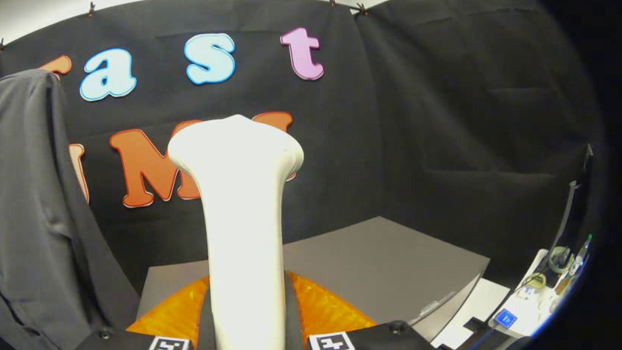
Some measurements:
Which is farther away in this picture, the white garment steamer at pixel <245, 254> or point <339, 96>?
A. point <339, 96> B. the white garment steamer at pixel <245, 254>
A.
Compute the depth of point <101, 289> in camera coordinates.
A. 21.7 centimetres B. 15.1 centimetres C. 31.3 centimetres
A.
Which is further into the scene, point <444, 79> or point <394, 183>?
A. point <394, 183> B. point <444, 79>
A.
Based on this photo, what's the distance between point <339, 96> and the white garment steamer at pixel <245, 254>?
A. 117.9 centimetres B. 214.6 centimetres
A.
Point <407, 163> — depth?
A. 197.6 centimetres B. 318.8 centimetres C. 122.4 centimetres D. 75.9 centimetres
C.
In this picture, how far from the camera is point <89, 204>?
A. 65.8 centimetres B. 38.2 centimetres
A.
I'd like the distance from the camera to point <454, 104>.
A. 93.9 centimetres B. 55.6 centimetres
A.
